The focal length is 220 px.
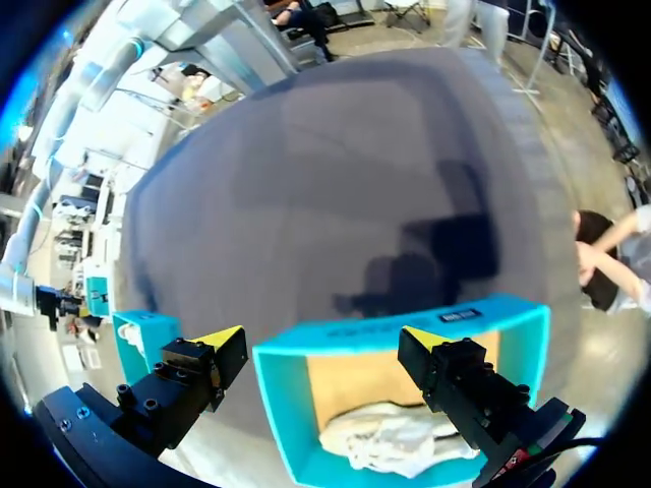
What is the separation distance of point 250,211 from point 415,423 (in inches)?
19.82

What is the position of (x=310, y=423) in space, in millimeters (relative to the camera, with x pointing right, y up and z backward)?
(-25, -339, -316)

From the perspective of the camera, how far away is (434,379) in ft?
0.218

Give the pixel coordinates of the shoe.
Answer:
(392, 440)

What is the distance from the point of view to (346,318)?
1.147ft

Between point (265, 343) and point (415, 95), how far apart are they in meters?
0.544

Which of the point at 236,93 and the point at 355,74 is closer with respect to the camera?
the point at 355,74

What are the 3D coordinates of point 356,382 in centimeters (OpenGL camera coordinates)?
(5.8, -23.8, -32.7)

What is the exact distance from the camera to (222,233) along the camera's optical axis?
46.3cm

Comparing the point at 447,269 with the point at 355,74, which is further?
the point at 355,74

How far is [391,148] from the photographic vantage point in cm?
35.5

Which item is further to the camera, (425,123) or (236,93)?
(236,93)

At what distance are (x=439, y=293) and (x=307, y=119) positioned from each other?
1.451ft

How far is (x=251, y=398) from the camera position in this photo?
39.5cm

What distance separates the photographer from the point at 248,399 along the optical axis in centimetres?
39.7

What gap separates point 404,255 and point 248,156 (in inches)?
16.30

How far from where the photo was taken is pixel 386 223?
345 millimetres

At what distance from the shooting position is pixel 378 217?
1.150 feet
